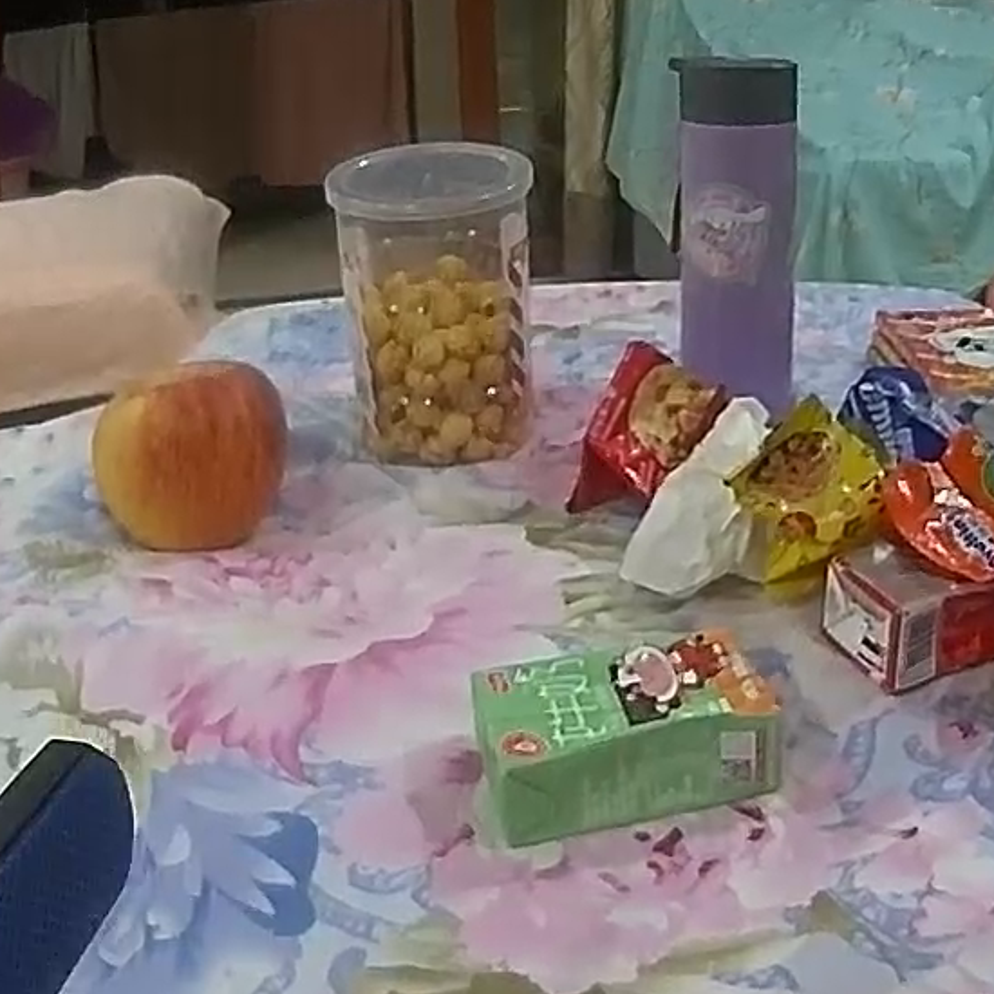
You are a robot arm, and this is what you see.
**Question:** With x increasing rightward in the image, would sorting the list [the apple, the purple flask] by descending x leave it unchanged?
**Answer:** no

**Question:** If one person said the purple flask is left of the apple and another said the apple is left of the purple flask, which claim would be wrong, the second claim or the first claim?
**Answer:** the first claim

